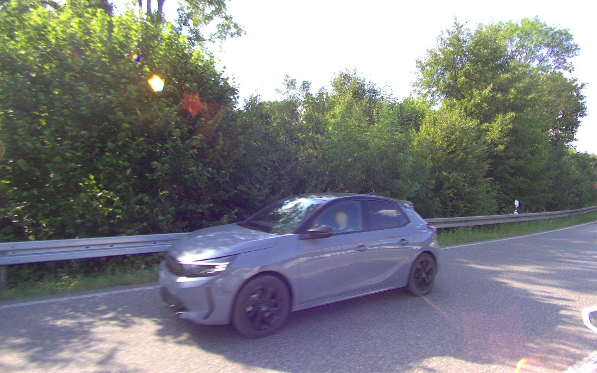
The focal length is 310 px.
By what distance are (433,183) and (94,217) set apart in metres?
11.6

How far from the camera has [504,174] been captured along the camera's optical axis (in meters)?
18.3

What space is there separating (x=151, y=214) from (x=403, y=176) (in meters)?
7.87

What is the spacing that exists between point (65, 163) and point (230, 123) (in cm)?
329

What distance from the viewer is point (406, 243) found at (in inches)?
168

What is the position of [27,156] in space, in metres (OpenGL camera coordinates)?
(-4.98, 0.57, -5.57)

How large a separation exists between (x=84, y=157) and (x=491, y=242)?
10247mm

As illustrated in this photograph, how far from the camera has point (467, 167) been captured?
1313 cm

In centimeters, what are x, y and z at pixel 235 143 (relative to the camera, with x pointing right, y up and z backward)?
(-157, 106, -739)

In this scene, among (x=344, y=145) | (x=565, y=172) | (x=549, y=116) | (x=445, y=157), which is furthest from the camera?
(x=549, y=116)

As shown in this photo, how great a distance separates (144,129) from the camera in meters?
7.02

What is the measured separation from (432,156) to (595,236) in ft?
20.0

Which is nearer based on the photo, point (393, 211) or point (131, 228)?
point (393, 211)

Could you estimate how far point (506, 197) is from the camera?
1873 cm

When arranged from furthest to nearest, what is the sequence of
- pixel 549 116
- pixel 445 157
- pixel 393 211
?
pixel 549 116 → pixel 445 157 → pixel 393 211

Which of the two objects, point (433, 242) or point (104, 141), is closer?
point (433, 242)

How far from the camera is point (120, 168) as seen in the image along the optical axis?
5765mm

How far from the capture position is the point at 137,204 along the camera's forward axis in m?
5.92

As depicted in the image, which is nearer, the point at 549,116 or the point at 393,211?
the point at 393,211

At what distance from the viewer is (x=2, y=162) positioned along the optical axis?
5.51 meters

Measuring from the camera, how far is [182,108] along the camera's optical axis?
661 cm

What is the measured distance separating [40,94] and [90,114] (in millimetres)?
858

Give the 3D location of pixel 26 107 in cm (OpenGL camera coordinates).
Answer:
(-482, 138, -539)
